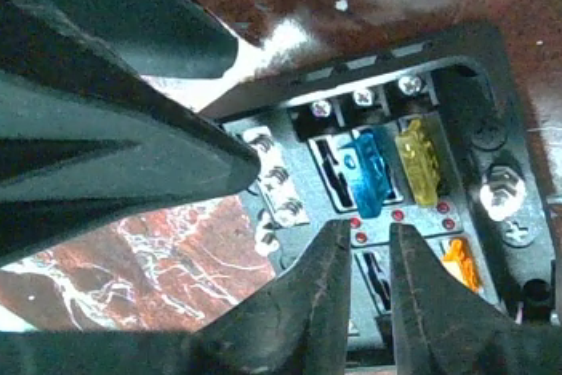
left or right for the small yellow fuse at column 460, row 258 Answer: Right!
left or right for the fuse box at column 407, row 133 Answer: Right!
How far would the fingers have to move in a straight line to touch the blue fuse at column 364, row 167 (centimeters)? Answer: Looks like 1.6 centimeters.
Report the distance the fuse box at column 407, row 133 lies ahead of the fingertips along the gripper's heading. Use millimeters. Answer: Looks like 17 millimeters.
